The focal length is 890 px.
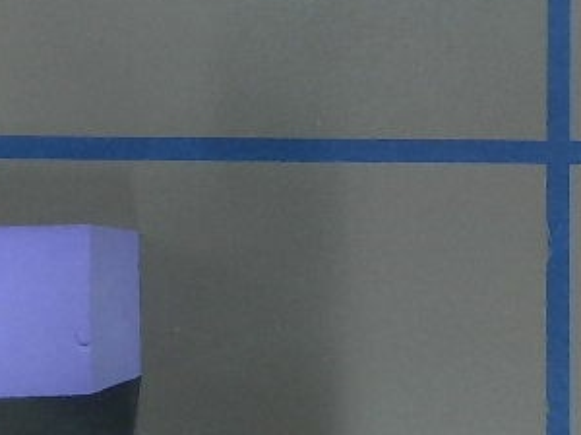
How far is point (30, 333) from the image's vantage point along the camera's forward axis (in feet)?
1.093

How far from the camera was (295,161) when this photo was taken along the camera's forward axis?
0.387 meters

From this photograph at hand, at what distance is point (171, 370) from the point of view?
1.274ft

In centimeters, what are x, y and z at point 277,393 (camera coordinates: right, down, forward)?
(-0.5, 7.4, 38.2)

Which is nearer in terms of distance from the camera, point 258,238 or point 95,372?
point 95,372

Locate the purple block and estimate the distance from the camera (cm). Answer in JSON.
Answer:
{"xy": [28, 314], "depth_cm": 33.4}

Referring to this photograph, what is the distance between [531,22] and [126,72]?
6.96 inches

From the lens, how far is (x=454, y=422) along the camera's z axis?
37.2 cm

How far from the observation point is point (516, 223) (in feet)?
1.225

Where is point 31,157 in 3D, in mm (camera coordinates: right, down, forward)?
(-109, -26, 401)

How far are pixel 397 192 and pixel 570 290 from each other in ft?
0.278

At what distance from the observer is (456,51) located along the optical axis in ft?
1.249

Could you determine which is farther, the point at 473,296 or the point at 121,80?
the point at 121,80

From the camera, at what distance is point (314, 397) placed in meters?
0.380

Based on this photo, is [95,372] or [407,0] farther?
[407,0]

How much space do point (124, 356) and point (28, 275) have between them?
5.6cm

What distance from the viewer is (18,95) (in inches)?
15.87

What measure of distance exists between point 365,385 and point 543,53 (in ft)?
0.533
